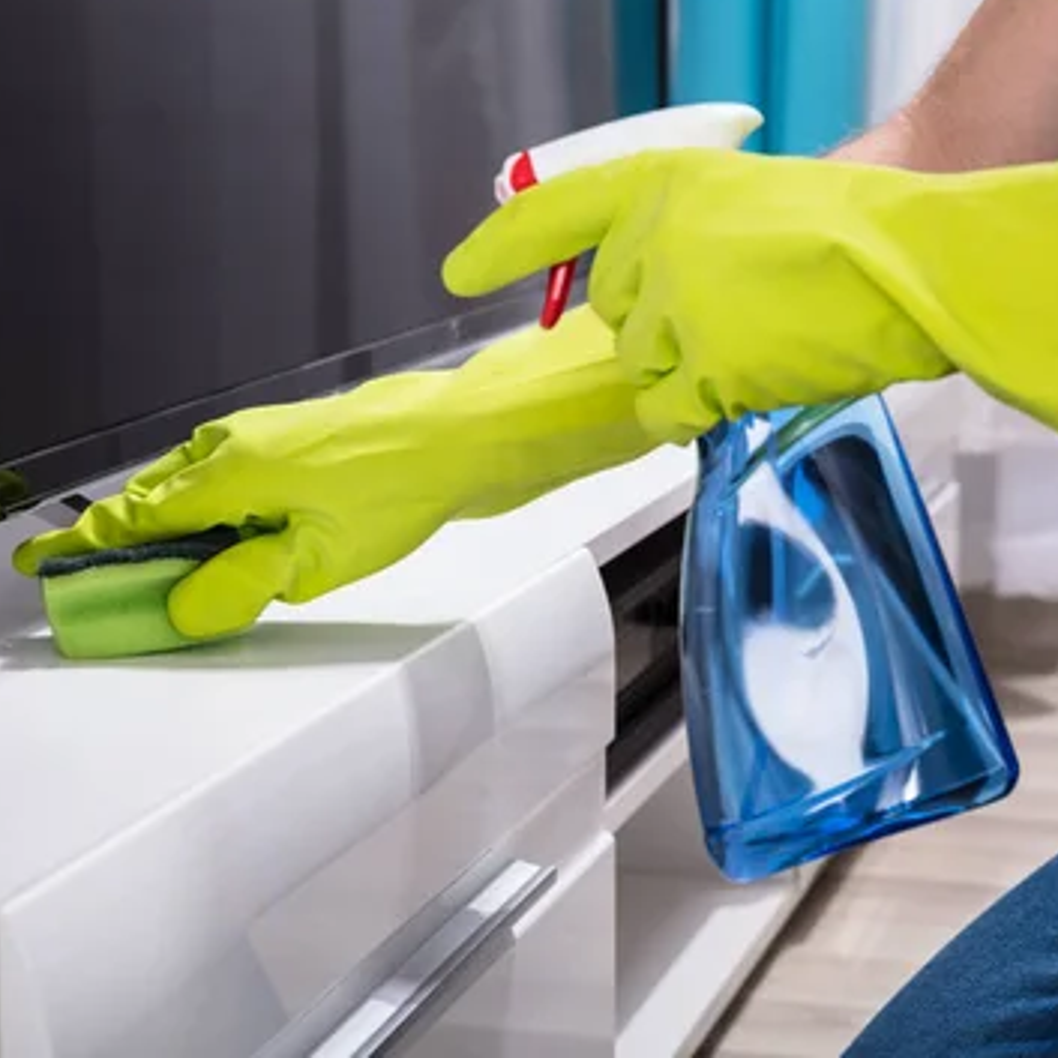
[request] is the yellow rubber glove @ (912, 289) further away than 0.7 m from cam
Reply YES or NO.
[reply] YES
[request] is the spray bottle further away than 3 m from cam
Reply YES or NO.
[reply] NO
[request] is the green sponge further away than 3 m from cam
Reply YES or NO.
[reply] NO
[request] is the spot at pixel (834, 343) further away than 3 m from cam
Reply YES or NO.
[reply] NO
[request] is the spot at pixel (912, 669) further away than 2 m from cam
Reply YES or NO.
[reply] NO
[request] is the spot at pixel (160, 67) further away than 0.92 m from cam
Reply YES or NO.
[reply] YES
